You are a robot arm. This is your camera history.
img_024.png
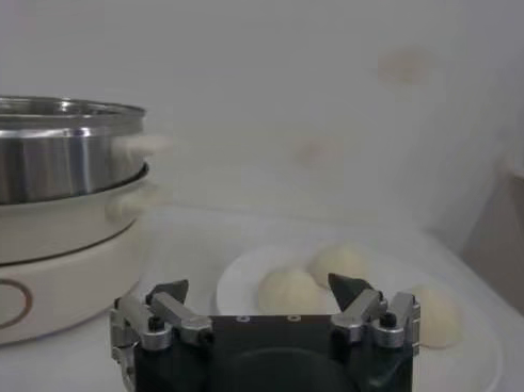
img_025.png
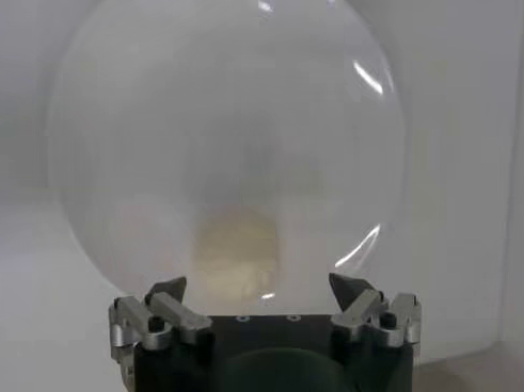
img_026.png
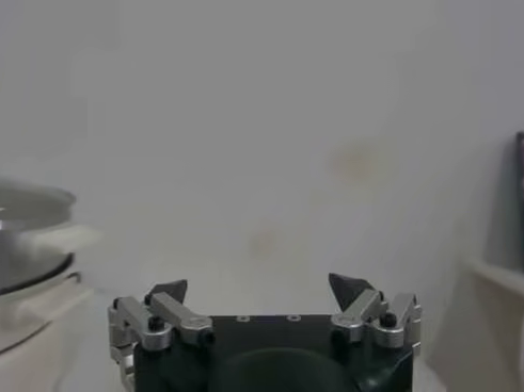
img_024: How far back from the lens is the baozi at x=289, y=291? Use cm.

40.3

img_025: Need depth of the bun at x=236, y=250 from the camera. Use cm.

32.0

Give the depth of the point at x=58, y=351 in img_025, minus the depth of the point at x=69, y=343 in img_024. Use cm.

-5.5

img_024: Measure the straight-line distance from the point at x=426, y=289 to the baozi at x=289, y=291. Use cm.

16.2

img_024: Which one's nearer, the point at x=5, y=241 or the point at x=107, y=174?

point at x=5, y=241

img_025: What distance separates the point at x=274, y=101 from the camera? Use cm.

32.1

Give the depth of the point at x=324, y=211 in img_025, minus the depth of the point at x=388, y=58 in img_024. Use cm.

-32.0

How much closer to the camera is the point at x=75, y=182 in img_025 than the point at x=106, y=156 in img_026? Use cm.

41.3

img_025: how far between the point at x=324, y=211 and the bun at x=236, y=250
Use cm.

9.6

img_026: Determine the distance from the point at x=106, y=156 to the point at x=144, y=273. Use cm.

24.4

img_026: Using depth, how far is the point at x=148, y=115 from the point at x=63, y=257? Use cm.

40.3

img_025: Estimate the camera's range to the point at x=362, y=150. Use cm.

35.0

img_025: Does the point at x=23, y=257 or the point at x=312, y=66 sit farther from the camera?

point at x=312, y=66

